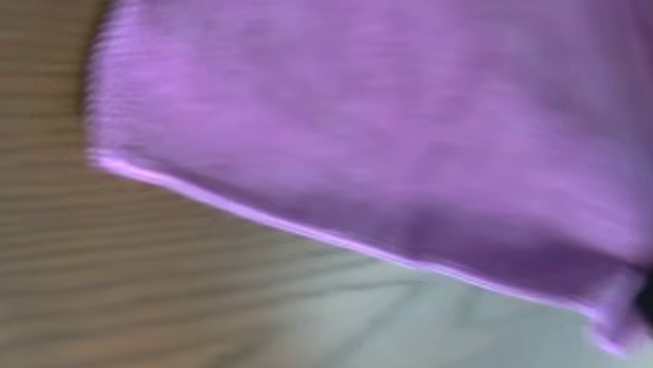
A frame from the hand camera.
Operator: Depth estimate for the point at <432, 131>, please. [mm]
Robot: 282 millimeters
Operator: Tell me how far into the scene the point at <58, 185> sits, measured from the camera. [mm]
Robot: 185 millimeters
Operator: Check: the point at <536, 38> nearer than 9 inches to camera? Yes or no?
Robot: No
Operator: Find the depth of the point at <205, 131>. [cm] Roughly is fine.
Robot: 22 centimeters
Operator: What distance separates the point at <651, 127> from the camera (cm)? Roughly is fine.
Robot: 30 centimeters
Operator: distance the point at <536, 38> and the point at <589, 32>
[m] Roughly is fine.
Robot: 0.03 meters
